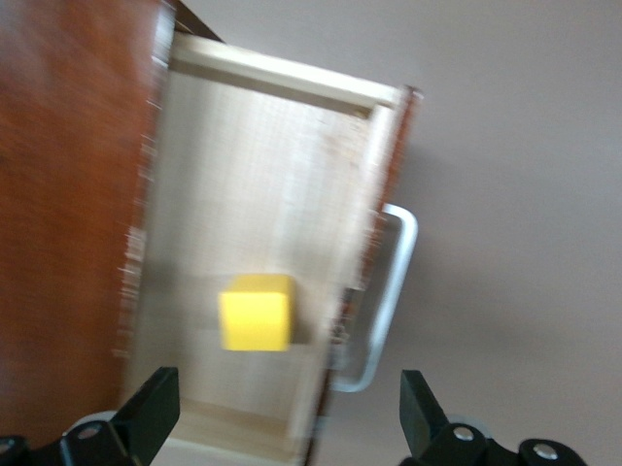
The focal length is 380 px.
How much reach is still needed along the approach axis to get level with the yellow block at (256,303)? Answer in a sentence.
The fingertips would come level with the yellow block at (256,303) after a forward move of 127 millimetres.

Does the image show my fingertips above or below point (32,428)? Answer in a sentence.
The fingertips appear above point (32,428) in the image.

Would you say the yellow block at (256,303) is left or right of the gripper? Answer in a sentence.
To bring the tool in line with the yellow block at (256,303), nudge it left.

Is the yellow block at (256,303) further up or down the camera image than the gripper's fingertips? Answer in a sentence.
The yellow block at (256,303) is further up in the camera image.

